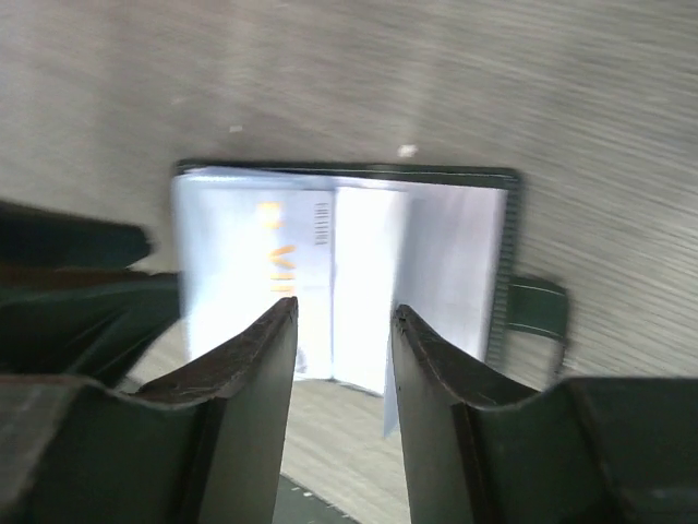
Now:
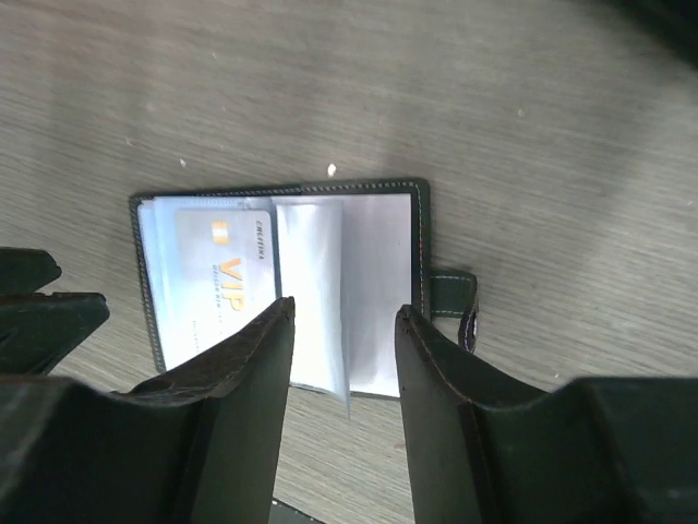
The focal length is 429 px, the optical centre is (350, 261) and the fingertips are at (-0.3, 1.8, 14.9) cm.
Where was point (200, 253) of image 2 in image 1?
[246, 235]
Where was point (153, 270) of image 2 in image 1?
[187, 248]
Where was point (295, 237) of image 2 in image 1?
[355, 225]
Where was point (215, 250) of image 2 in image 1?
[264, 233]
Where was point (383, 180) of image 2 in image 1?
[468, 169]
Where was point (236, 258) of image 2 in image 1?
[288, 244]
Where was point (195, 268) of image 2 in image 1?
[239, 251]
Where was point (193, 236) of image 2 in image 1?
[240, 214]
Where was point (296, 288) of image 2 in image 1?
[351, 283]
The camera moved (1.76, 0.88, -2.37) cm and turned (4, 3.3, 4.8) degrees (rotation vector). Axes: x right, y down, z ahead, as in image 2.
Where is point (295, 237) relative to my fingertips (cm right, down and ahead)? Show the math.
Same point in image 1: (355, 225)
Lens distortion: small
With the camera's turn undone = (355, 225) rotated by (-4, -3.3, -4.8) degrees = (329, 256)
Shift in x = 329 − 295 = 34 px
Pixels from centre = 329 − 350 = -21 px
Depth = (focal length × move right − pixels from centre × move ahead) ÷ shift = (429 × 1.76 − (-21) × (-2.37)) ÷ 34 = (755.04 − 49.77) ÷ 34 = 705.27 ÷ 34 = 20.7 cm
Right of the camera = (x − centre x) × depth ÷ focal length = (295 − 350) × 20.7 ÷ 429 = -2.7 cm
Down from the camera = (y − centre y) × depth ÷ focal length = (237 − 261) × 20.7 ÷ 429 = -1.2 cm
Offset = (right, down, depth) − fingertips = (-2.7, -1.2, 20.7) − (-0.3, 1.8, 14.9) = (-2.4, -3.0, 5.8) cm
Between the fingers? no
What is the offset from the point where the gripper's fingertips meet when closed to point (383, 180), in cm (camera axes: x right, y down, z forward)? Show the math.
Same point in image 1: (468, 169)
Lens distortion: small
With the camera's turn undone = (468, 169) rotated by (-4, -3.3, -4.8) degrees = (434, 193)
Shift in x = 434 − 383 = 51 px
Pixels from centre = 434 − 350 = 84 px
Depth = (focal length × move right − pixels from centre × move ahead) ÷ shift = (429 × 1.76 − 84 × (-2.37)) ÷ 51 = (755.04 − (-199.08)) ÷ 51 = 954.12 ÷ 51 = 18.7 cm
Right of the camera = (x − centre x) × depth ÷ focal length = (383 − 350) × 18.7 ÷ 429 = 1.4 cm
Down from the camera = (y − centre y) × depth ÷ focal length = (180 − 261) × 18.7 ÷ 429 = -3.5 cm
Offset = (right, down, depth) − fingertips = (1.4, -3.5, 18.7) − (-0.3, 1.8, 14.9) = (1.7, -5.3, 3.8) cm
Between the fingers? no
